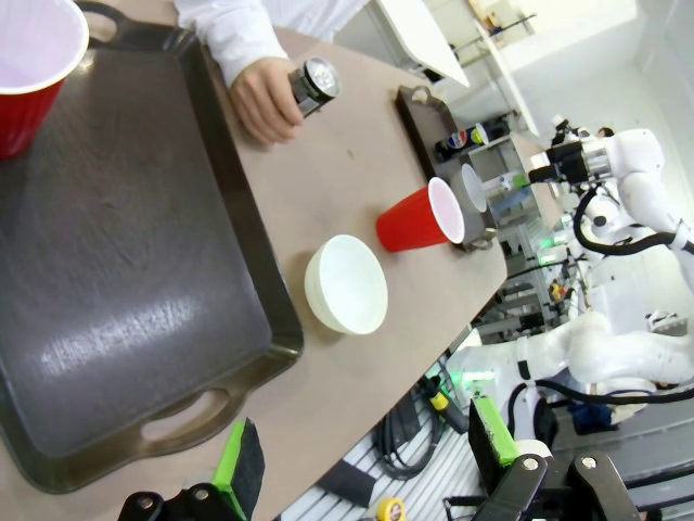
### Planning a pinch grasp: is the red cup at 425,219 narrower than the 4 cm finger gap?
No.

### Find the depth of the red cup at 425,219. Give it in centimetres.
Roughly 52.3 cm from the viewpoint.

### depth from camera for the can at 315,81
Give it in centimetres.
It's 37.0 cm away.

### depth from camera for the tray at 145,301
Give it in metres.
About 0.290 m from the camera.

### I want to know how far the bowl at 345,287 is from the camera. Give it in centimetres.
That's 42.9 cm.

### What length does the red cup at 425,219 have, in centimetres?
Somewhere around 12.7 cm.

